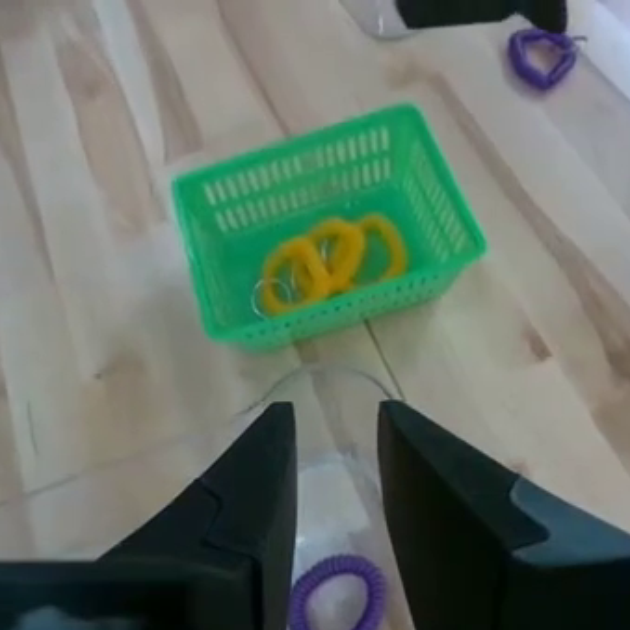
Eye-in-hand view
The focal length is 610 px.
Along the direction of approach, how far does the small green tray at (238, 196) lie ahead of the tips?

28.6 cm

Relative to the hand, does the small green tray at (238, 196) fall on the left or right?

left

